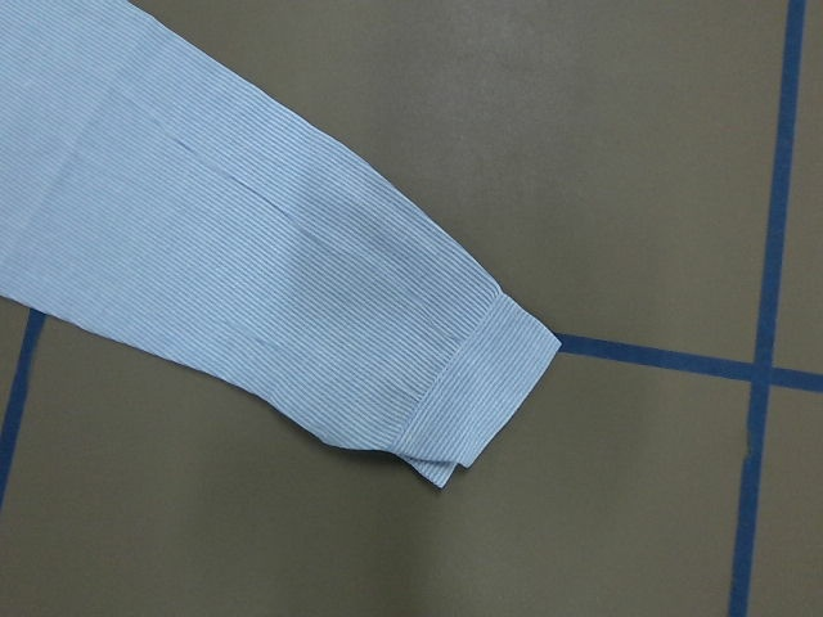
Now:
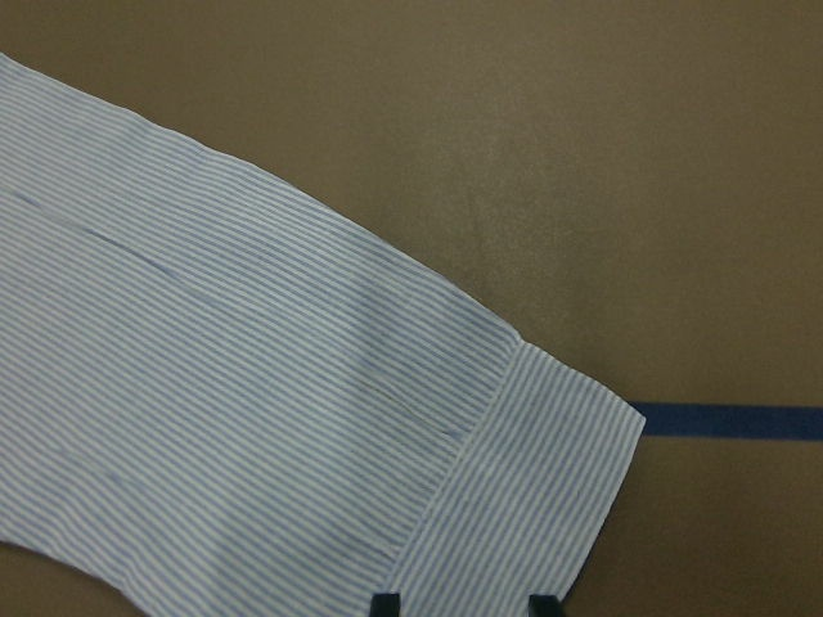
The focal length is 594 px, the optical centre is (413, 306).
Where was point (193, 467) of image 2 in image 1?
[306, 340]
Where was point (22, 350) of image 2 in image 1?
[194, 255]
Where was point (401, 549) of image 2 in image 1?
[422, 396]
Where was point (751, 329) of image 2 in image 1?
[630, 301]
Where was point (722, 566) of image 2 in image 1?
[582, 421]
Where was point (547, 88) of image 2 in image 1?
[546, 119]
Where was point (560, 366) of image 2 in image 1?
[520, 310]
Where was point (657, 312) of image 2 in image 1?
[581, 285]
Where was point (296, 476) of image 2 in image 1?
[366, 352]
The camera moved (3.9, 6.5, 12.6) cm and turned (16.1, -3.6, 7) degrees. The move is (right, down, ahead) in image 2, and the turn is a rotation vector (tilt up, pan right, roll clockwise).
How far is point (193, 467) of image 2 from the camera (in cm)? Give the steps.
Match in image 1: (306, 340)
Lens distortion: small
Corrected for the turn = (306, 340) rotated by (-16.1, 3.6, -7) degrees = (355, 525)
Disparity in x = 355 - 193 = 162 px
Pixels from centre = 355 - 413 = -58 px
Depth = (focal length * move right - pixels from centre * move ahead) / disparity = (594 * 3.9 - (-58) * 12.6) / 162 = (2316.6 - (-730.8)) / 162 = 3047.4 / 162 = 18.8 cm
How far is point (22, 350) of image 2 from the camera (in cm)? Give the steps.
Match in image 1: (194, 255)
Lens distortion: small
Corrected for the turn = (194, 255) rotated by (-16.1, 3.6, -7) degrees = (237, 448)
Disparity in x = 237 - 22 = 215 px
Pixels from centre = 237 - 413 = -176 px
Depth = (focal length * move right - pixels from centre * move ahead) / disparity = (594 * 3.9 - (-176) * 12.6) / 215 = (2316.6 - (-2217.6)) / 215 = 4534.2 / 215 = 21.1 cm
